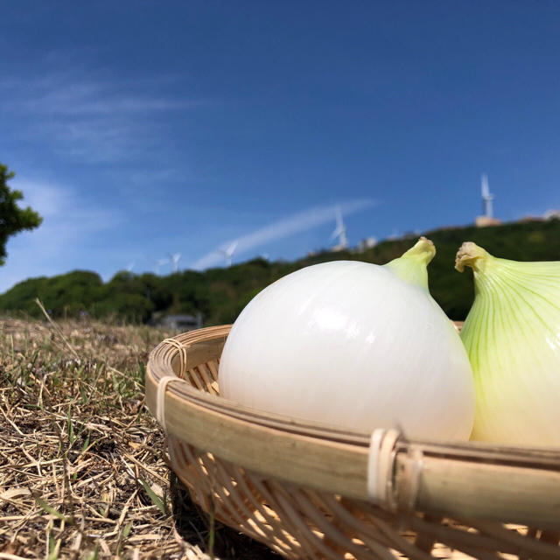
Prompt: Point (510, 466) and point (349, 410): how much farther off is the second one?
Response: 51mm

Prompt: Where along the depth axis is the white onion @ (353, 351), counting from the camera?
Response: 295mm

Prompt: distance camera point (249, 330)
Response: 317mm

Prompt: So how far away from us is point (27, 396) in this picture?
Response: 426mm

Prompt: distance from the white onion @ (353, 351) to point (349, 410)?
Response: 22mm

